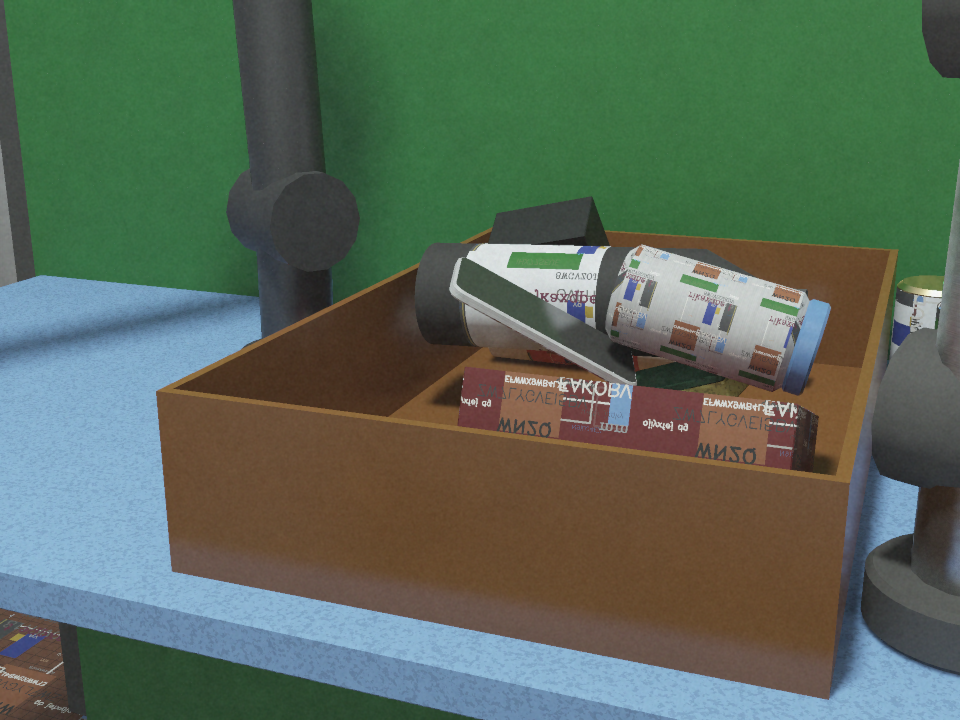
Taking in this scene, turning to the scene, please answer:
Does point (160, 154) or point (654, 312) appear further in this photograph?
point (160, 154)

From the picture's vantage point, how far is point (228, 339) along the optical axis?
1.248 metres

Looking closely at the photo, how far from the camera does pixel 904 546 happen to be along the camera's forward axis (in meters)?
0.688

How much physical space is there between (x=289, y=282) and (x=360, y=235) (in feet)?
1.079

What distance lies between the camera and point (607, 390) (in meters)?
0.702

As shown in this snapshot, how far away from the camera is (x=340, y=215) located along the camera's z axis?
1.029m

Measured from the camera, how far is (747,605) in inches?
23.61

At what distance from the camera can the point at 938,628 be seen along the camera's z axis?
2.018 ft

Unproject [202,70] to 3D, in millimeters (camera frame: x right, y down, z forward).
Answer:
(-327, -341, 1375)

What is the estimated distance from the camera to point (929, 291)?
93.4 centimetres

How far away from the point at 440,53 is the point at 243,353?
0.595 m

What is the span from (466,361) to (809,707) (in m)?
0.620

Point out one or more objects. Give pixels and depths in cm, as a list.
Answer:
- phone (541, 322): 83.4 cm

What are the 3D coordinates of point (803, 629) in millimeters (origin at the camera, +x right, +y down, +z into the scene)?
(164, 137, 592)

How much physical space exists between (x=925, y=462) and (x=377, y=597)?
1.033ft

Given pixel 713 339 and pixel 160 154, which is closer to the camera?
pixel 713 339

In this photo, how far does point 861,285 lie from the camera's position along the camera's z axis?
1113 mm

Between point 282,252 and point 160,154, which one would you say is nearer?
point 282,252
